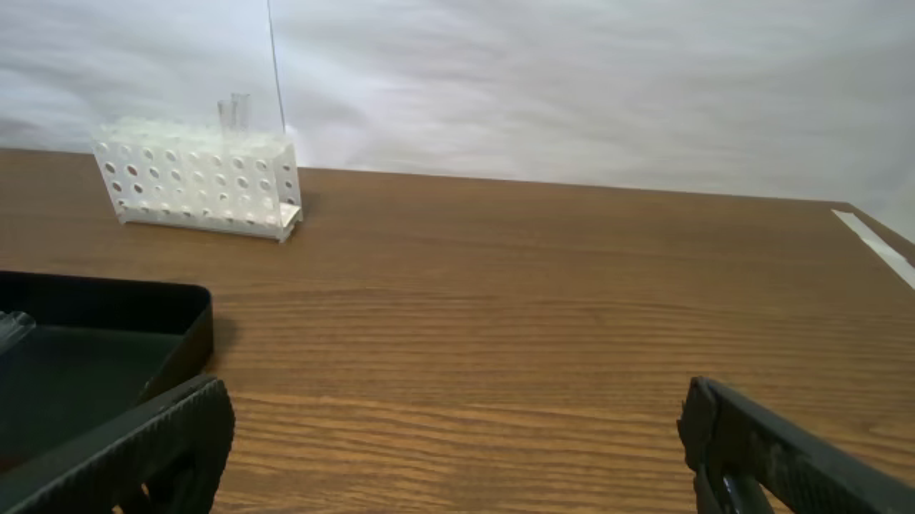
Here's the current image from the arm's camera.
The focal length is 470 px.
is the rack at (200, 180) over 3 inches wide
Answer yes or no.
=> yes
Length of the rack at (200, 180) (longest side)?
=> About 7.3 inches.
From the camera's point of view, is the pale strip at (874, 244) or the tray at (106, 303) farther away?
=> The pale strip is farther.
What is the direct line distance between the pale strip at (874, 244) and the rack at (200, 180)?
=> About 29.6 inches.
